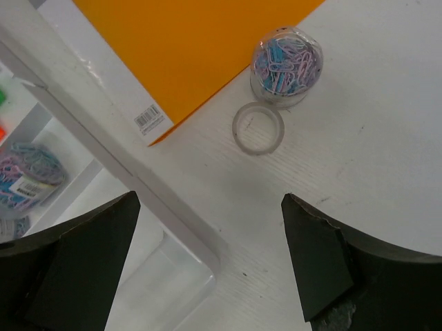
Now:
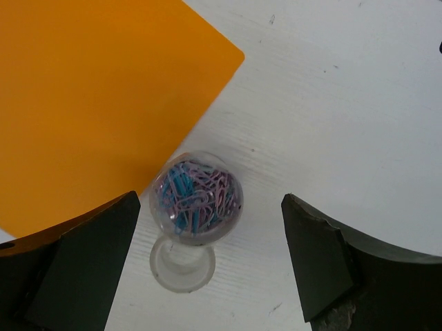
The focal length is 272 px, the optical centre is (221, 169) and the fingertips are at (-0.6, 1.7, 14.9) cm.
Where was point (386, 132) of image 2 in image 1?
out of view
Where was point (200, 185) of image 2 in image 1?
[289, 58]
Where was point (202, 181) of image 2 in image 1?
[292, 55]
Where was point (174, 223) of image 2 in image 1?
[263, 83]
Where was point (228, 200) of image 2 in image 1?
[309, 72]
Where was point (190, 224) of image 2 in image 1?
[275, 86]
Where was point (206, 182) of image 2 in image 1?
[295, 56]
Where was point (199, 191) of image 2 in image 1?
[288, 61]
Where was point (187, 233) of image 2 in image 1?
[271, 92]
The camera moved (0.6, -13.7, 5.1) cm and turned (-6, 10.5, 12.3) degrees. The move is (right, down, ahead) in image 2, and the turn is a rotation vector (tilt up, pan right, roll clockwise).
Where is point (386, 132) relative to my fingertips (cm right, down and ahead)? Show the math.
In image 1: out of view, so can't triangulate
Depth by eye ≈ 22.9 cm
Right of the camera ≈ 14.1 cm
Down from the camera ≈ -3.2 cm
From the fingertips = (right, down, depth) − fingertips = (14.1, -3.2, 22.9) − (-0.6, 1.7, 14.9) = (14.7, -4.9, 8.0) cm
Would the fingertips close on that exact spot? no
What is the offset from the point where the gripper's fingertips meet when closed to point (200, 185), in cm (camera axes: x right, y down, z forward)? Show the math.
In image 1: (289, 58)
Lens distortion: small
Corrected for the turn = (289, 58) rotated by (6, -10.5, -12.3) degrees = (211, 19)
Shift in y = 19 − 185 = -166 px
Pixels from centre = 19 − 169 = -150 px
Depth = (focal length × move down − pixels from centre × move ahead) / shift = (272 × (-13.7) − (-150) × 5.1) / (-166) = (-3726.4 − (-765)) / (-166) = -2961.4 / (-166) = 17.8 cm
Right of the camera = (x − centre x) × depth / focal length = (200 − 221) × 17.8 / 272 = -1.4 cm
Down from the camera = (y − centre y) × depth / focal length = (185 − 169) × 17.8 / 272 = 1.0 cm
From the fingertips = (right, down, depth) − fingertips = (-1.4, 1.0, 17.8) − (-0.6, 1.7, 14.9) = (-0.8, -0.7, 2.9) cm
Would the fingertips close on that exact spot? no
